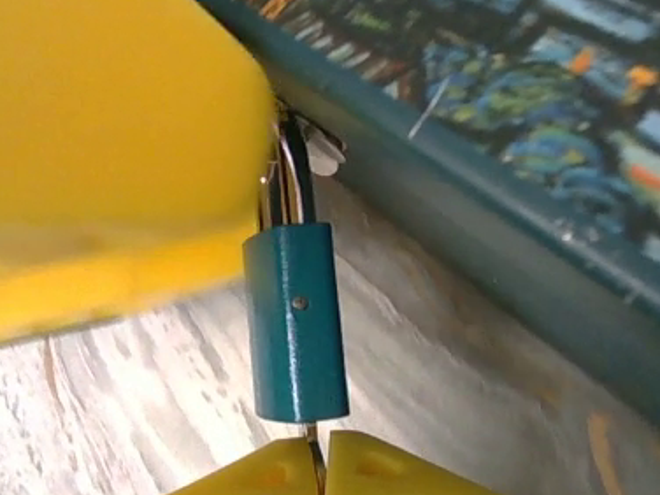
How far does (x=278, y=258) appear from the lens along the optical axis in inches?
3.46

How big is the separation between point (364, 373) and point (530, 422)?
0.031 m

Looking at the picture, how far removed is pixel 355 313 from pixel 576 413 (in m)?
0.043

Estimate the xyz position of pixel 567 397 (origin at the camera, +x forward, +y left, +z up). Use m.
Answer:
(0.111, -0.038, -0.024)

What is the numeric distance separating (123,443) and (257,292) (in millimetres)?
78

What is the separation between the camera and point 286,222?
90 millimetres

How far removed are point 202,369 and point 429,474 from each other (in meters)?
0.076

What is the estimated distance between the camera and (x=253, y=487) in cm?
7.9

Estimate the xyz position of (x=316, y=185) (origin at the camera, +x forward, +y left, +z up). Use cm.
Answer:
(14.7, 0.3, 1.3)

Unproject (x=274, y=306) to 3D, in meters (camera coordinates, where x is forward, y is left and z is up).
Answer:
(0.088, 0.007, -0.007)

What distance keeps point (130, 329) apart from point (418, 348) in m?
0.071

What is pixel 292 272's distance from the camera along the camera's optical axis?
0.288 feet

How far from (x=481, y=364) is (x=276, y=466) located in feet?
0.157

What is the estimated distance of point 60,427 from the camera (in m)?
0.160

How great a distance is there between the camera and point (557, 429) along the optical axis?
0.361 ft

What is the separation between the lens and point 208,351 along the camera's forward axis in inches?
5.79

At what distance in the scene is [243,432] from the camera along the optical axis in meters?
0.137

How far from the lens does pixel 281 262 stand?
0.088 m
